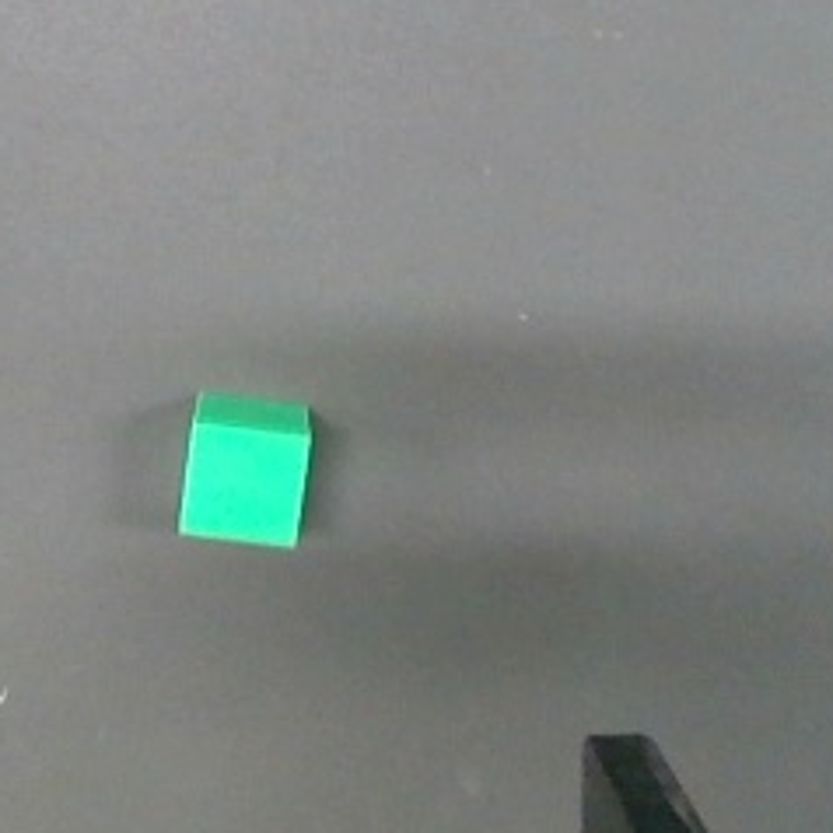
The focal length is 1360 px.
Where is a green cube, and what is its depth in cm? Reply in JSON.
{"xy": [246, 442], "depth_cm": 39.6}
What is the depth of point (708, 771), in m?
0.451
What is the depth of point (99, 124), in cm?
41.4
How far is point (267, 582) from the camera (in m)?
0.439
